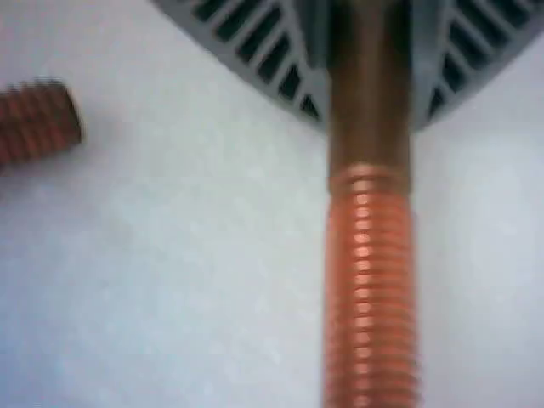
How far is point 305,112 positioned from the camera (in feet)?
0.304

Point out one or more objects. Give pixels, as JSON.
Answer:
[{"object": "copper-coloured bolt", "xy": [370, 281]}]
